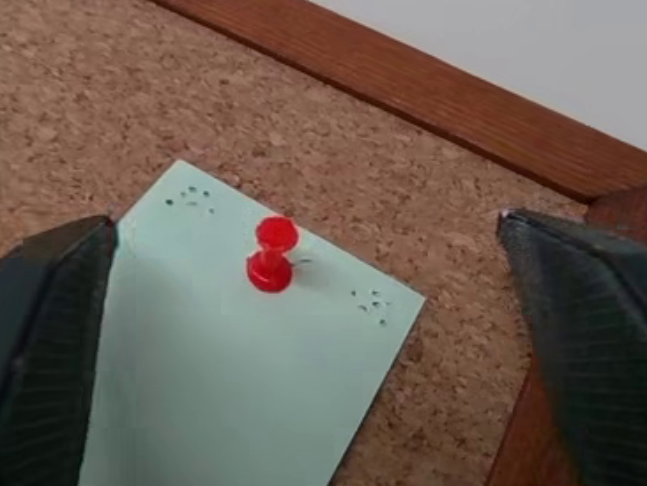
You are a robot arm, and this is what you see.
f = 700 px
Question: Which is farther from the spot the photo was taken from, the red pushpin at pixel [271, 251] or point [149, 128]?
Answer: Farther: point [149, 128]

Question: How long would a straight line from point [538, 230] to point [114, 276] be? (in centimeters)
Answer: ~6.6 centimetres

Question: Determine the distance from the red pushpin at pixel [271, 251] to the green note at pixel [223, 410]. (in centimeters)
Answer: Best guess: 2.5 centimetres.

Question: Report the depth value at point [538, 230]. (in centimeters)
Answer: 10.3 centimetres from the camera.

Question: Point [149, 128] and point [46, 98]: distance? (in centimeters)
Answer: I'd say 2.2 centimetres.

